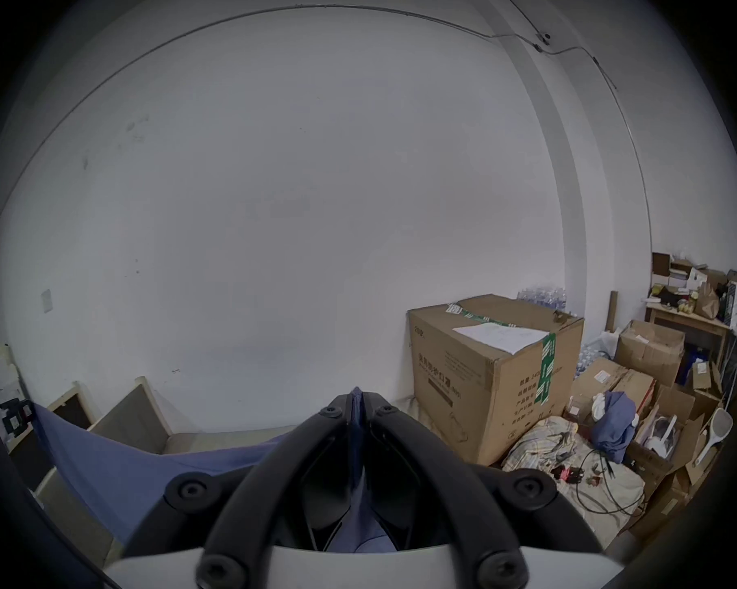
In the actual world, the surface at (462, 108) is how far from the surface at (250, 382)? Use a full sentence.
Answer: The distance from the surface at (462, 108) to the surface at (250, 382) is 198.1 cm.
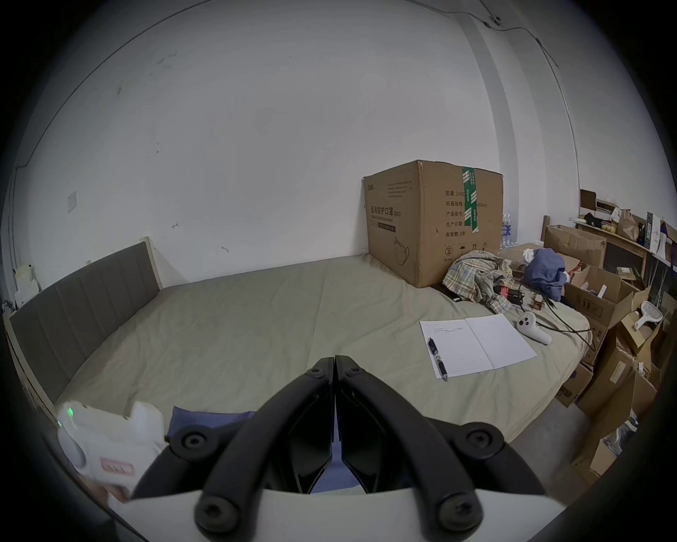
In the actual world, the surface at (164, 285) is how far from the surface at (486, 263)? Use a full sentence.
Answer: The distance from the surface at (164, 285) to the surface at (486, 263) is 192.2 cm.
